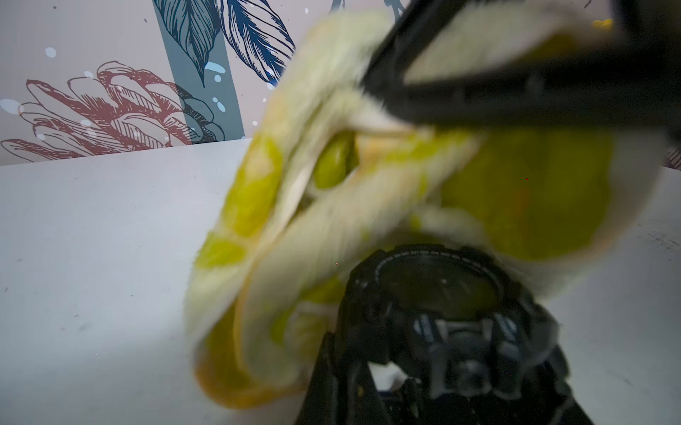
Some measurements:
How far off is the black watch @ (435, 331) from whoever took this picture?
I'd say 0.070 m.
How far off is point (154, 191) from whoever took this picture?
I'd say 0.259 m.
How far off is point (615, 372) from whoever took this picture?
I'd say 0.117 m.
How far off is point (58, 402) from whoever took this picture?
I'd say 0.106 m.
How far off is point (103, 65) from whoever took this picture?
I'd say 0.333 m.
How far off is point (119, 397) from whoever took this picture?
I'd say 0.108 m.
